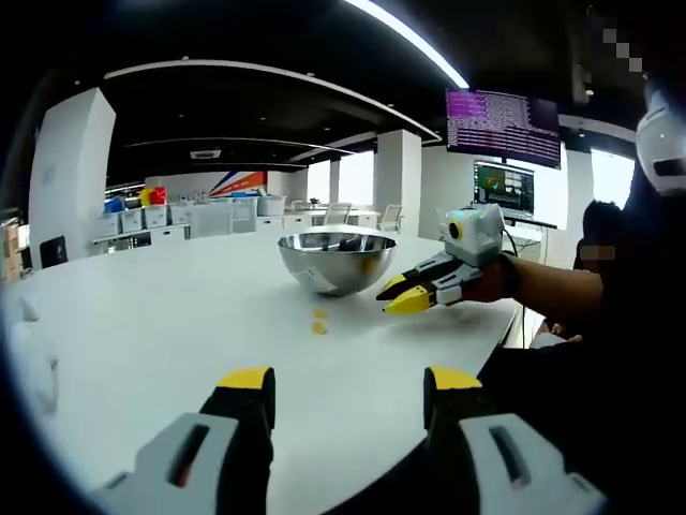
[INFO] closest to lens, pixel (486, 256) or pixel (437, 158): pixel (486, 256)
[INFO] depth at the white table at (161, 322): 236 mm
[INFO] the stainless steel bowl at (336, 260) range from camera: 301 mm
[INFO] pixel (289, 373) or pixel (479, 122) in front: pixel (289, 373)
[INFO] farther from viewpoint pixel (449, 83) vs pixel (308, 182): pixel (308, 182)
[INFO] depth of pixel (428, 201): 4949 mm
